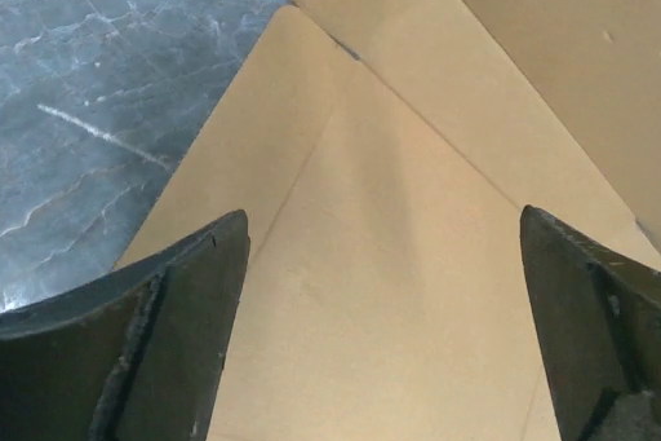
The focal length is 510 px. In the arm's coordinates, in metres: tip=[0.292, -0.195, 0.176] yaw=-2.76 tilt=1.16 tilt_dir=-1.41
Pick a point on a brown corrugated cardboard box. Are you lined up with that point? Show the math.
Brown corrugated cardboard box: at (384, 171)
Spot straight below the gripper: (289, 248)
Error right in the image ~ 0.052 m
Error up in the image ~ 0.044 m
Image right, in the arm's axes = (cos(yaw), sin(yaw)) = (cos(-2.76), sin(-2.76)) = (-0.928, -0.372)
Image up, in the arm's axes = (-sin(yaw), cos(yaw)) = (0.372, -0.928)
Move = error right * image right + error up * image up = 0.052 * (-0.928, -0.372) + 0.044 * (0.372, -0.928) = (-0.032, -0.060) m
Goal = tip + move = (0.292, -0.195) + (-0.032, -0.060) = (0.260, -0.255) m
Length of the move = sqrt((-0.032)**2 + (-0.060)**2) = 0.068 m
Lined up (within 0.02 m)? 0.068 >= 0.02, so no
